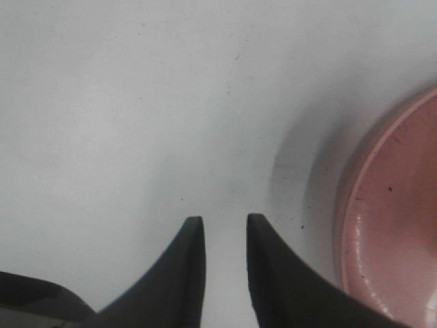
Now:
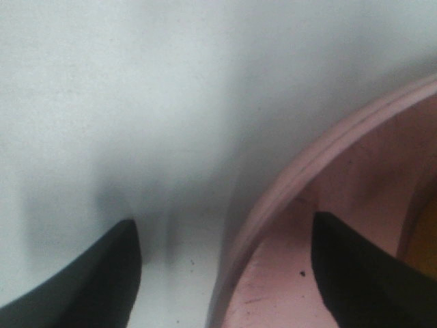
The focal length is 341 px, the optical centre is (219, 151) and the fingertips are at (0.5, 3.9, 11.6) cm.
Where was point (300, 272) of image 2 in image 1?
[388, 188]
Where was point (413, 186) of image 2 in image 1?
out of view
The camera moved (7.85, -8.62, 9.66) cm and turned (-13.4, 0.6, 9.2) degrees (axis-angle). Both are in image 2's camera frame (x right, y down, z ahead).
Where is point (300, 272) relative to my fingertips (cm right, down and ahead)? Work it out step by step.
Match in image 1: (388, 188)
Lens distortion: small
Without the rotation = (388, 188) rotated by (13.4, -0.6, -9.2) degrees = (383, 81)
Parallax in y = 81 - 272 = -191 px
Pixels from centre = 81 - 151 = -70 px
Depth = (focal length * move down - pixels from centre * move ahead) / parallax = (341 * (-8.62) - (-70) * 9.66) / (-191) = (-2939.42 - (-676.2)) / (-191) = -2263.22 / (-191) = 11.8 cm
Right of the camera = (x - centre x) * depth / focal length = (300 - 219) * 11.8 / 341 = 2.8 cm
Down from the camera = (y - centre y) * depth / focal length = (272 - 151) * 11.8 / 341 = 4.2 cm
Offset = (right, down, depth) - fingertips = (2.8, 4.2, 11.8) - (0.5, 3.9, 11.6) = (2.3, 0.3, 0.2) cm
If I closed now, would that point be between the fingertips? maybe
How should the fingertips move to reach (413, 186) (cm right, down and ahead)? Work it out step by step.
Match in image 1: out of view, so can't triangulate
Depth by eye ~ 12.2 cm
Right of the camera = (x - centre x) * depth / focal length = (413 - 219) * 12.2 / 341 = 6.9 cm
Down from the camera = (y - centre y) * depth / focal length = (186 - 151) * 12.2 / 341 = 1.3 cm
Offset = (right, down, depth) - fingertips = (6.9, 1.3, 12.2) - (0.5, 3.9, 11.6) = (6.4, -2.6, 0.6) cm
If I closed now, would that point be between the fingertips? no
